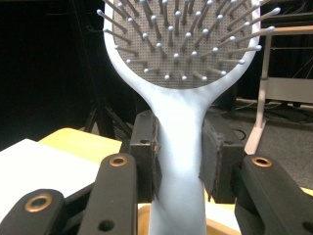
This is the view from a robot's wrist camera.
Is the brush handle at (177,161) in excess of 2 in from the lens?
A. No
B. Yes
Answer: B. Yes
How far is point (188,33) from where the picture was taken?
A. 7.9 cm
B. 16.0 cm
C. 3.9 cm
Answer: A. 7.9 cm
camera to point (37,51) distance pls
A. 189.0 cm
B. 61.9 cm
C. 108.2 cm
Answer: C. 108.2 cm
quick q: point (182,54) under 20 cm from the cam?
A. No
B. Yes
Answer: B. Yes
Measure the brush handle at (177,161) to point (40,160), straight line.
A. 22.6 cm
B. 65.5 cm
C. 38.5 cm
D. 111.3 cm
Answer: C. 38.5 cm
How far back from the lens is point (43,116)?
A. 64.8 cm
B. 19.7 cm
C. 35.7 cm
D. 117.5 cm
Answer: D. 117.5 cm
